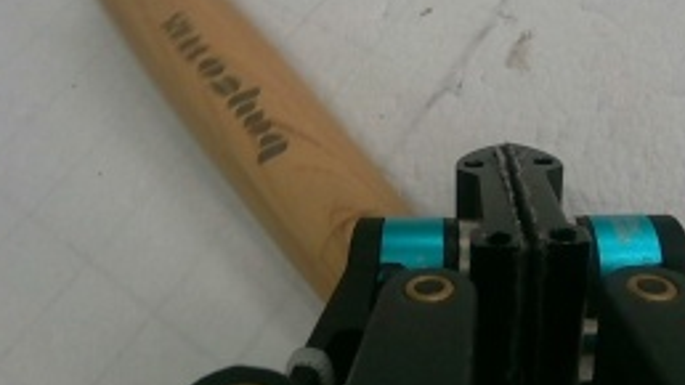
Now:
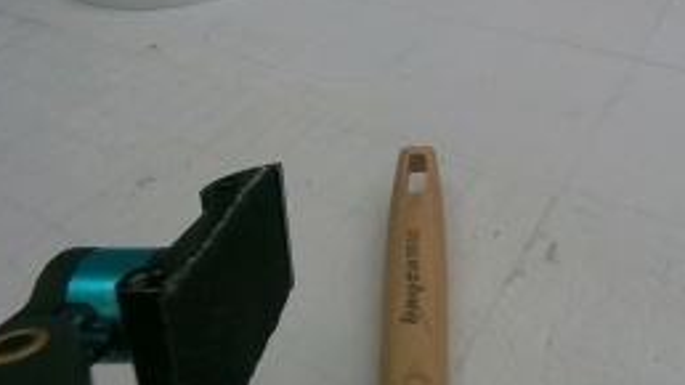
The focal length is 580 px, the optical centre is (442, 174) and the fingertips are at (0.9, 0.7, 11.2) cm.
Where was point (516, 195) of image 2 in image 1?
out of view
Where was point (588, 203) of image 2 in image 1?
out of view
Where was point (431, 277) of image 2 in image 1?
[264, 78]
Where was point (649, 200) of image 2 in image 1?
out of view
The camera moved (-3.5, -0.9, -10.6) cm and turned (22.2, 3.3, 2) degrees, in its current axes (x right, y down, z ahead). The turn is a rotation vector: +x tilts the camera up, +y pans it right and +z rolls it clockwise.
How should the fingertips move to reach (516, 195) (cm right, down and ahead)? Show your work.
Same point in image 1: out of view, so can't triangulate
Depth by eye ≈ 26.5 cm
Right of the camera = (x - centre x) · depth / focal length = (516 - 442) · 26.5 / 580 = 3.4 cm
Down from the camera = (y - centre y) · depth / focal length = (195 - 174) · 26.5 / 580 = 1.0 cm
From the fingertips = (right, down, depth) - fingertips = (3.4, 1.0, 26.5) - (0.9, 0.7, 11.2) = (2.5, 0.3, 15.3) cm
Between the fingers? no
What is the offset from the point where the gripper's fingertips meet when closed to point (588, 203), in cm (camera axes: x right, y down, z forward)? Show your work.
Same point in image 1: out of view, so can't triangulate
Depth by eye ≈ 25.9 cm
Right of the camera = (x - centre x) · depth / focal length = (588 - 442) · 25.9 / 580 = 6.5 cm
Down from the camera = (y - centre y) · depth / focal length = (203 - 174) · 25.9 / 580 = 1.3 cm
From the fingertips = (right, down, depth) - fingertips = (6.5, 1.3, 25.9) - (0.9, 0.7, 11.2) = (5.6, 0.6, 14.7) cm
Between the fingers? no
